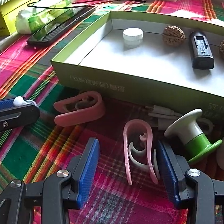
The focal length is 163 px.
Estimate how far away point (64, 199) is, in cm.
6.3
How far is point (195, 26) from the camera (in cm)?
20.2
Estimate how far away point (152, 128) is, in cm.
13.7
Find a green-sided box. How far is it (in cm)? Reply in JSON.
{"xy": [154, 85], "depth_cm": 12.3}
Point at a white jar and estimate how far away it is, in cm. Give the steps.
Pixel: (133, 37)
Opposite edges: (123, 39), (143, 37)
Apparent size = √((143 − 123)² + (39 − 37)²) = 20 px
Real size ≈ 2.7 cm
Distance = focal length × real size ÷ apparent size = 163 × 2.7 ÷ 20 = 22.0 cm
